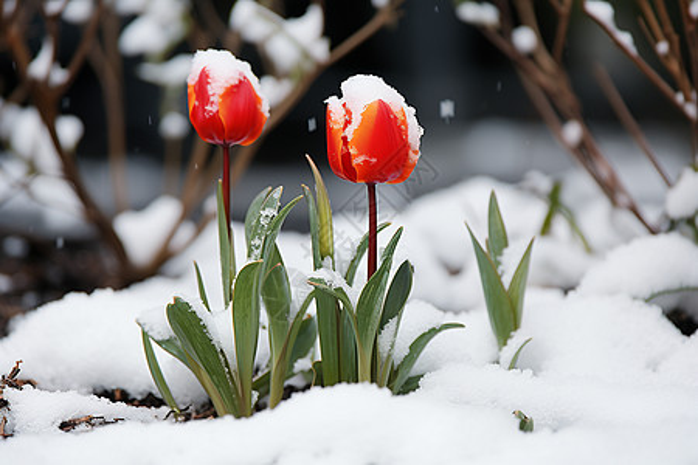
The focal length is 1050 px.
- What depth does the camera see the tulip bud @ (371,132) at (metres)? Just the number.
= 0.53
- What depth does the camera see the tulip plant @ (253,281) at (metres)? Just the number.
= 0.56
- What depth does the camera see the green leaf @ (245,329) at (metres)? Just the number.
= 0.58
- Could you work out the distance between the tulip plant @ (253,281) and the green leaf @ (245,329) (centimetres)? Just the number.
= 3
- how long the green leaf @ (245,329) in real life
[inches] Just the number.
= 3
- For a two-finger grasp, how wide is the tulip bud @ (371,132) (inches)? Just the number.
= 2
